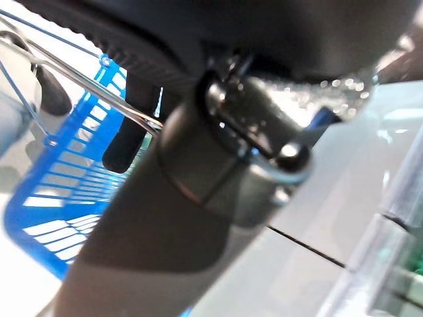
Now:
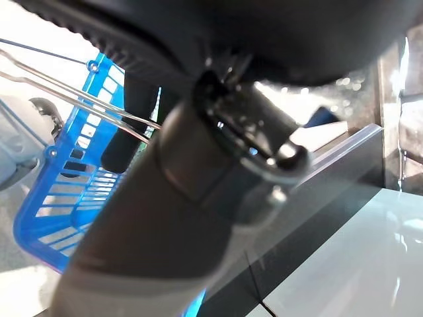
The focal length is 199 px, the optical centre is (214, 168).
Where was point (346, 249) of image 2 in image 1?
[327, 158]
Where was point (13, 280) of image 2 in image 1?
[22, 253]
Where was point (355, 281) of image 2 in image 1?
[336, 182]
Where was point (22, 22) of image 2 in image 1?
out of view
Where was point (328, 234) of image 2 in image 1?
[310, 148]
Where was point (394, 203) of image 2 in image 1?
[372, 104]
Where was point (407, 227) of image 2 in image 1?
[384, 124]
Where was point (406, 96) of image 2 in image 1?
out of view
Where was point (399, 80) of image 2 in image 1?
out of view
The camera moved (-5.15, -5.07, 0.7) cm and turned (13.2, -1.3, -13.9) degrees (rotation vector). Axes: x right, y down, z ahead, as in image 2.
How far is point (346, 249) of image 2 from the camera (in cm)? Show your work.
In image 1: (327, 158)
Lens distortion: small
Corrected for the turn = (327, 158) rotated by (-13.2, 1.3, 13.9) degrees = (330, 234)
Parallax in x = 330 − 346 = -16 px
Pixels from centre = 330 − 214 = 116 px
Depth = (focal length × move right − pixels from centre × move ahead) / parallax = (199 × (-5.15) − 116 × 0.7) / (-16) = (-1024.85 − 81.2) / (-16) = -1106.05 / (-16) = 69.1 cm
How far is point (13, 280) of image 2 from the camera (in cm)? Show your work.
In image 1: (22, 253)
Lens distortion: too large to triangulate
Estimated depth ≈ 39.6 cm
